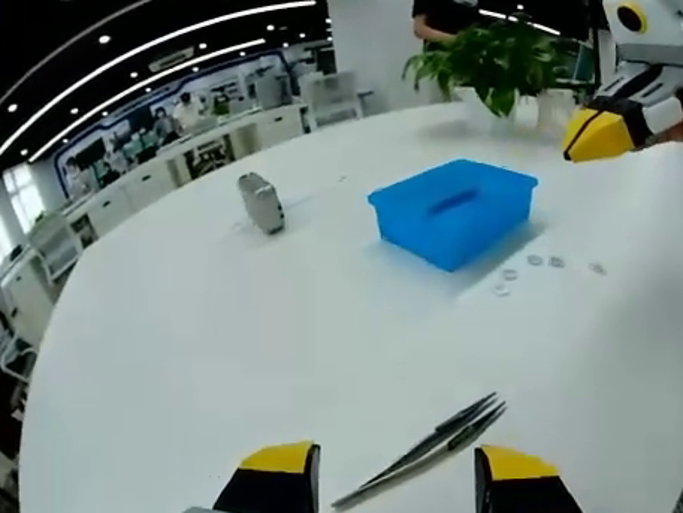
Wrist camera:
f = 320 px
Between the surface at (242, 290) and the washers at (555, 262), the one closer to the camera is the washers at (555, 262).
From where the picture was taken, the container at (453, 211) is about 38 cm away.
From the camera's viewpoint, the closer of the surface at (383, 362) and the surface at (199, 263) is the surface at (383, 362).
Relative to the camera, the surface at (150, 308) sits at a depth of 36 cm.
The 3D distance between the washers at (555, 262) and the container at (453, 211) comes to 15 cm.
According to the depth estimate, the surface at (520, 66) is 53 cm from the camera.
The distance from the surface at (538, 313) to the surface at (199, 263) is 42 cm.
